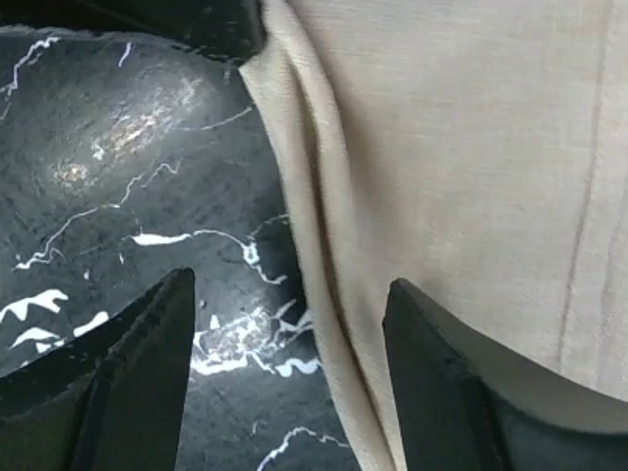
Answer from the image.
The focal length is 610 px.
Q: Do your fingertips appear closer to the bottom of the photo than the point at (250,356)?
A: no
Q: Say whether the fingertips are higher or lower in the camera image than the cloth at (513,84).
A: lower
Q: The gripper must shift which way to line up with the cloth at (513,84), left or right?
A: right
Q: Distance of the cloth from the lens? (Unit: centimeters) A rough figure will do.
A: 17 cm
